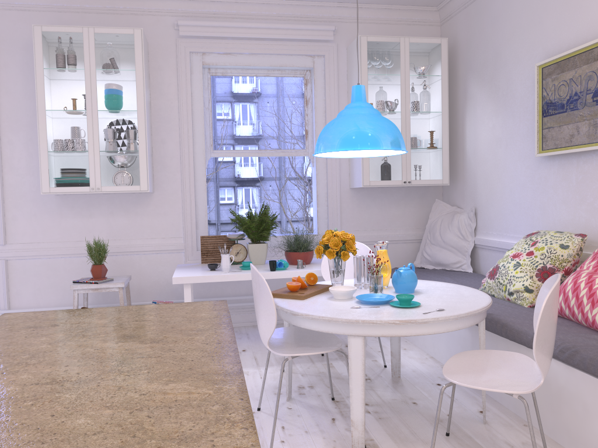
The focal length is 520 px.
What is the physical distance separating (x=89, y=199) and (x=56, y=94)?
92 centimetres

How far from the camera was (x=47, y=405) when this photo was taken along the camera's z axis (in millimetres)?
824

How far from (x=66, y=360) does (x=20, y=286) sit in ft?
12.7

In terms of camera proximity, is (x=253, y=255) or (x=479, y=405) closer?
(x=479, y=405)

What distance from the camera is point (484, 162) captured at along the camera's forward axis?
4.32 m

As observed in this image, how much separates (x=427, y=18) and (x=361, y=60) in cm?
102

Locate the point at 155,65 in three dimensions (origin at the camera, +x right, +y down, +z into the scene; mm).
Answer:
(-1257, -1395, 4541)

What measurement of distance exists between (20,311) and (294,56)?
3.28m

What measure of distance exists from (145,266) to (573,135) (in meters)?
3.49

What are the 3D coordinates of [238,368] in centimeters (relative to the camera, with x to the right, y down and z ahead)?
(-11, 27, 98)

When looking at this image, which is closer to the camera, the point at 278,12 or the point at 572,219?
the point at 572,219

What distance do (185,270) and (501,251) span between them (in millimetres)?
2481

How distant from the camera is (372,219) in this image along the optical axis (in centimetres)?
497

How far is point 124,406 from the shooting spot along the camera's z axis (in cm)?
81

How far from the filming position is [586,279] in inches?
101

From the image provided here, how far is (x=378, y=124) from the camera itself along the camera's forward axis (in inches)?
114

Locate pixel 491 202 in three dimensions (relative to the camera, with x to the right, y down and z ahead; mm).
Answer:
(1572, -174, 4230)

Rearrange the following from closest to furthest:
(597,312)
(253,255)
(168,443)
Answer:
(168,443) < (597,312) < (253,255)

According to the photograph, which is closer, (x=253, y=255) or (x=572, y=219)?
(x=572, y=219)

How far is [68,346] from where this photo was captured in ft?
3.80

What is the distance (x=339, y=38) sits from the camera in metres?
4.83

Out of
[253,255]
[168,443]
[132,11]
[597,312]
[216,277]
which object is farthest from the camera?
[132,11]

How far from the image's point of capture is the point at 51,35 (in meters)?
4.01
